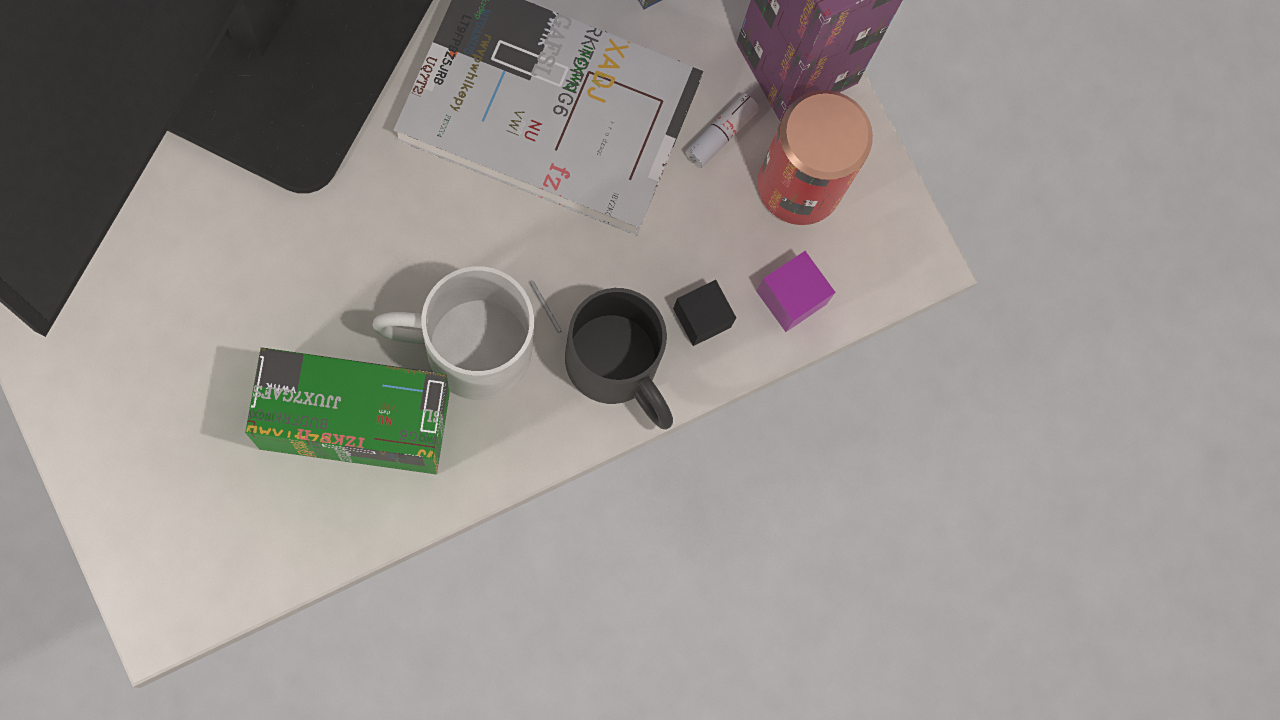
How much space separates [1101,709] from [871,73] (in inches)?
31.95

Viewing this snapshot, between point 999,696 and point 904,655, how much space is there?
119mm

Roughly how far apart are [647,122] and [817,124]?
0.504ft

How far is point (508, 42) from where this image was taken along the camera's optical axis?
134.9cm

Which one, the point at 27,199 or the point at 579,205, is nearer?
the point at 27,199

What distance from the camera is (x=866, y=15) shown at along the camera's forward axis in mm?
1220

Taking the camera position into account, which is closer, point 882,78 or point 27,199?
point 27,199

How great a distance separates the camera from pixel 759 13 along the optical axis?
1.300 metres

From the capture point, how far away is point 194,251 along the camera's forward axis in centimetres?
132.0

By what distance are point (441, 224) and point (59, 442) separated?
0.319m

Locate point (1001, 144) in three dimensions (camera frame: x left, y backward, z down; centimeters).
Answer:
(-44.6, -219.6, -26.6)

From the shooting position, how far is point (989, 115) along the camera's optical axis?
7.226ft

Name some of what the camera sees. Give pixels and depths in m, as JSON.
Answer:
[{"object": "box", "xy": [348, 410], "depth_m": 1.229}, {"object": "cube", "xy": [704, 312], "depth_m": 1.306}]

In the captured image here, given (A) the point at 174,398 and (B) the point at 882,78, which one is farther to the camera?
(B) the point at 882,78

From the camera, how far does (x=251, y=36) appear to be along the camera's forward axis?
4.303 ft

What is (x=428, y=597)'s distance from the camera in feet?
6.659

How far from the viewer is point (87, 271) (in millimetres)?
1311

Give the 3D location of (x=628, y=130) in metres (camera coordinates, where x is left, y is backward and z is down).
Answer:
(0.009, -1.341, -0.173)
